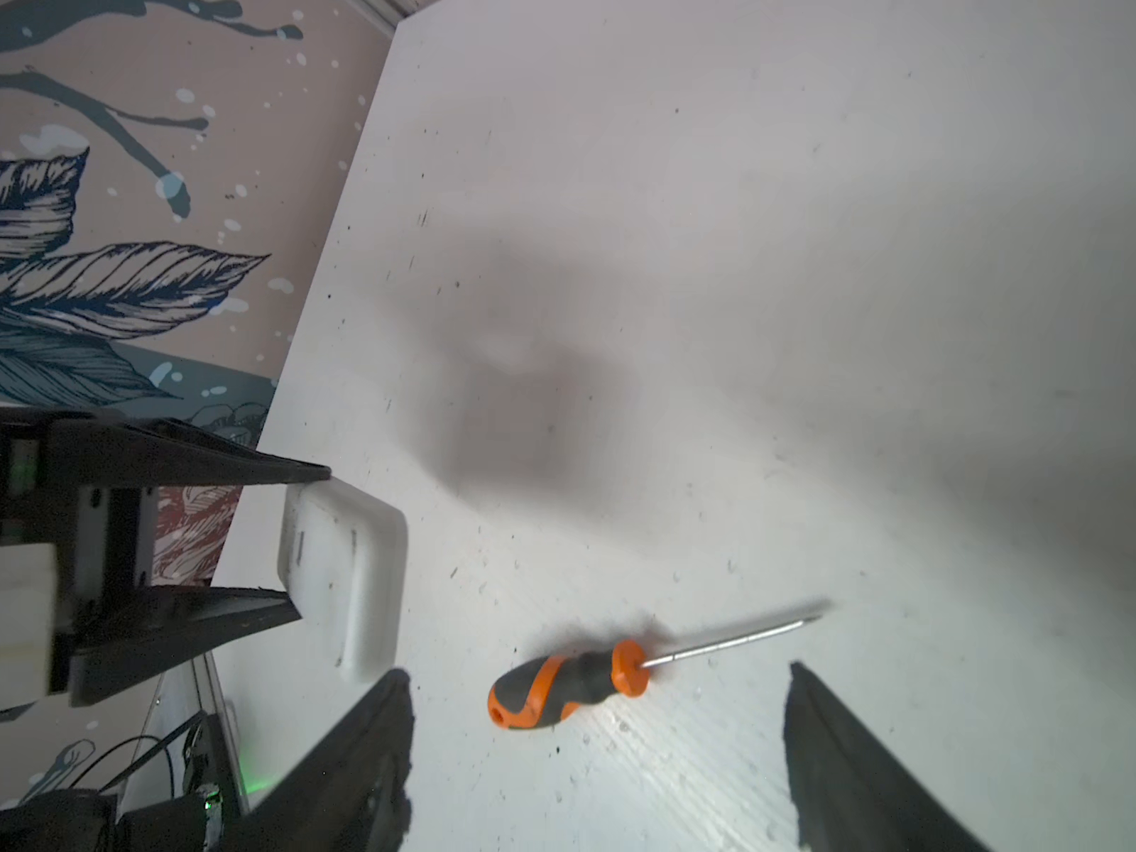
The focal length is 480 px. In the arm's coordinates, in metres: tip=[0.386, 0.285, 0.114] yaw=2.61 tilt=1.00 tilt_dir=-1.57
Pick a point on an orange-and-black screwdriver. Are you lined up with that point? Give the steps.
Orange-and-black screwdriver: pixel (547, 687)
Spot straight below the gripper: (770, 649)
Error right in the picture ~ -0.089 m
Error up in the picture ~ -0.016 m
Picture right, in the arm's axes = (cos(yaw), sin(yaw)) = (cos(2.61), sin(2.61)) = (-0.862, 0.507)
Picture up, in the arm's axes = (-sin(yaw), cos(yaw)) = (-0.507, -0.862)
Move = error right * picture right + error up * picture up = -0.089 * (-0.862, 0.507) + (-0.016) * (-0.507, -0.862) = (0.085, -0.031) m
New position = tip + move = (0.386, 0.285) + (0.085, -0.031) = (0.471, 0.254) m
Length of the move = sqrt(0.085**2 + (-0.031)**2) = 0.090 m
Lined up (within 0.02 m)? 0.090 >= 0.02, so no
